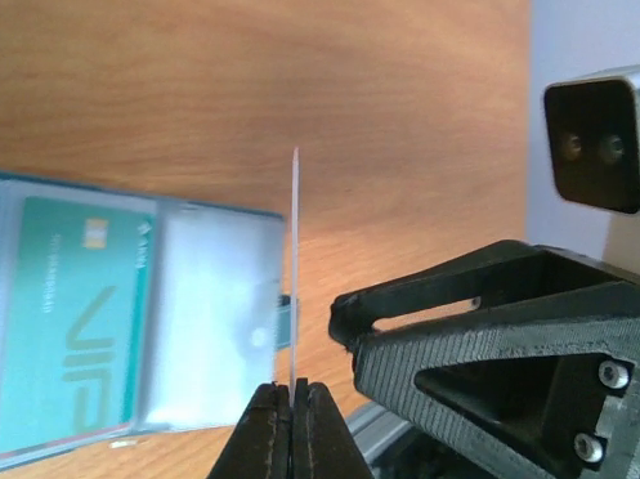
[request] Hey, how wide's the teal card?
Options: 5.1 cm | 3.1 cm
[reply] 5.1 cm
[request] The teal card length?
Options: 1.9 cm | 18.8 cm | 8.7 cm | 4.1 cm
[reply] 8.7 cm
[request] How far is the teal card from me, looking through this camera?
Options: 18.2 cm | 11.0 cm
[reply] 18.2 cm
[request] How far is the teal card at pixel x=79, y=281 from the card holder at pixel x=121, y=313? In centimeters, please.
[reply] 2.2 cm
